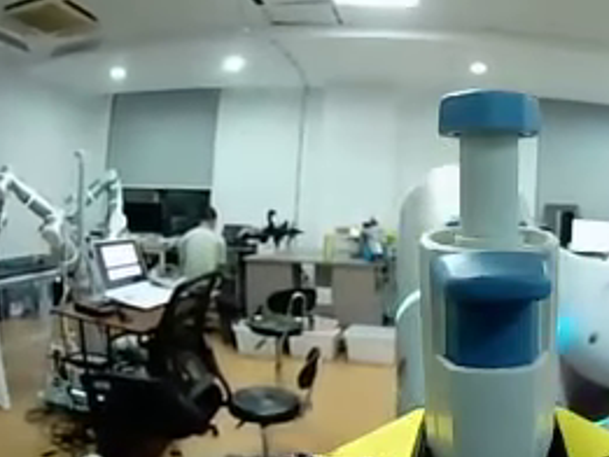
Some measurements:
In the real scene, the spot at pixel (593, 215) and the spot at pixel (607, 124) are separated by 1097 millimetres, point to point.
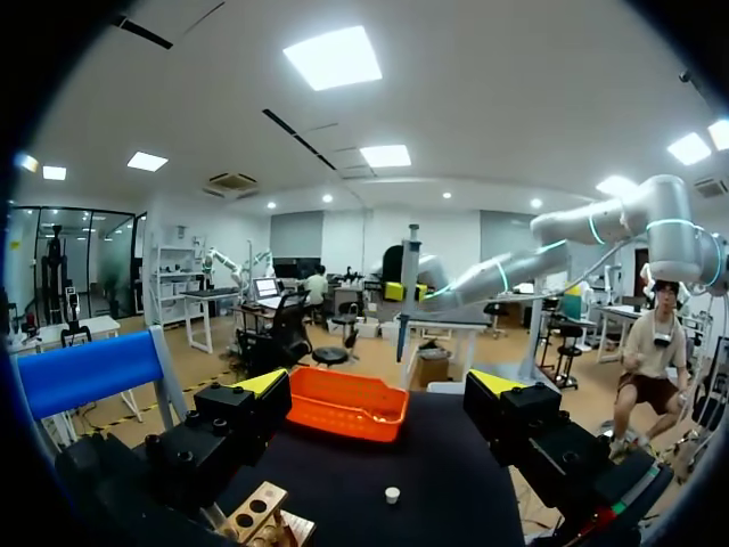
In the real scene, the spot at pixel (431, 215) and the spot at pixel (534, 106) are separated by 3711 millimetres, point to point.
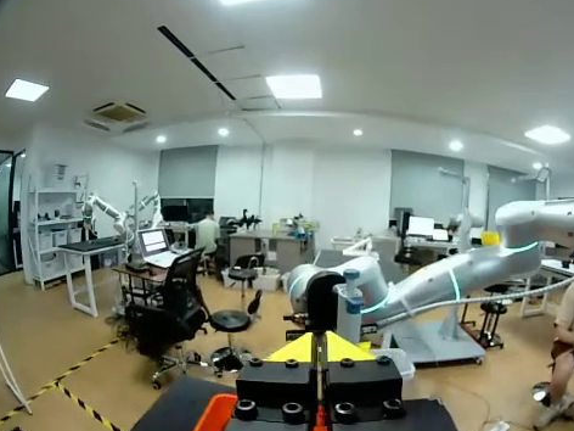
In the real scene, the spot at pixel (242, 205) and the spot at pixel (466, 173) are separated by 4912 millimetres, point to point.
